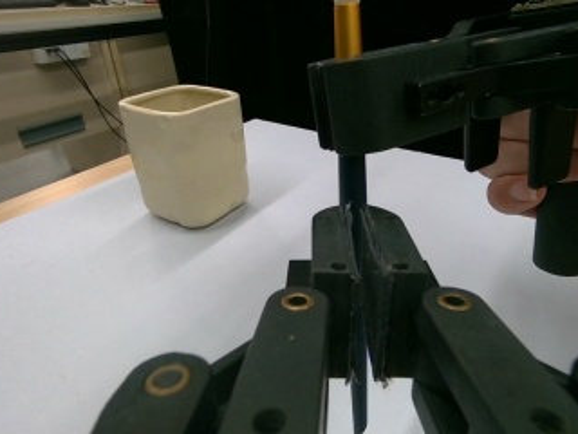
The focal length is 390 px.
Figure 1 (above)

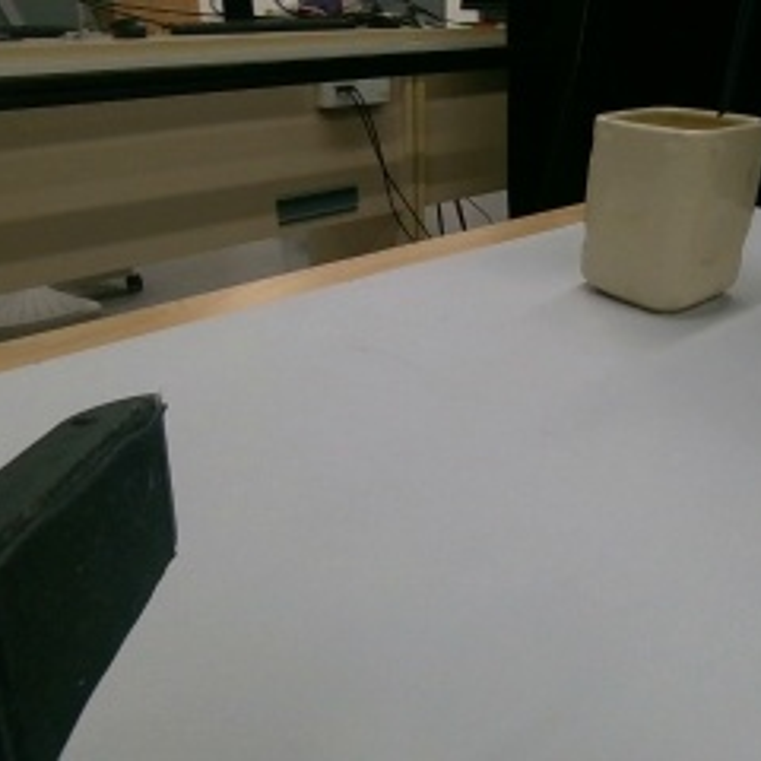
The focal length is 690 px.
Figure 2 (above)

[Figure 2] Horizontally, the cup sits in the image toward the right.
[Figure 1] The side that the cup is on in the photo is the left.
